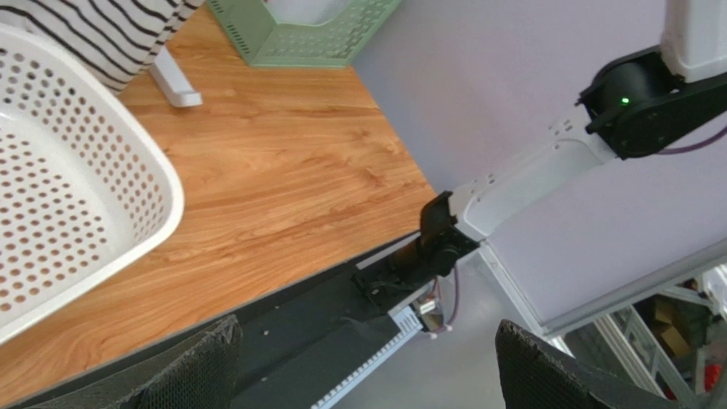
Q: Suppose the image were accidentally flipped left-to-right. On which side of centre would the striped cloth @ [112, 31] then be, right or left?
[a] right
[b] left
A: [a] right
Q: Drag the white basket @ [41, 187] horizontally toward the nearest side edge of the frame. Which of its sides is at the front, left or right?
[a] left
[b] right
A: [a] left
